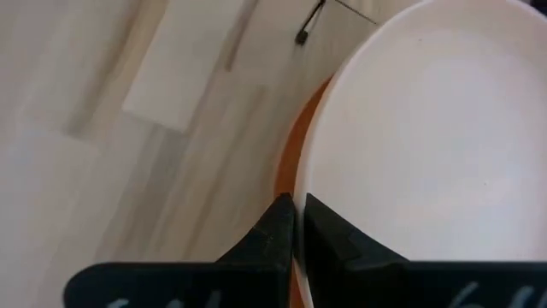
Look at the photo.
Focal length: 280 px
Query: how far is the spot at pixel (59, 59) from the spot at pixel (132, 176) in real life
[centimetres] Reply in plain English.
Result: Estimated: 8.1 cm.
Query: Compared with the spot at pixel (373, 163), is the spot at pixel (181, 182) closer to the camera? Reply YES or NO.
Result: NO
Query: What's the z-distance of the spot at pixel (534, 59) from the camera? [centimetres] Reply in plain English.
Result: Its depth is about 14.4 cm.
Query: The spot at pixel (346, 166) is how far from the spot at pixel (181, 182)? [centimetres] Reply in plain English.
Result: Roughly 10.3 cm.
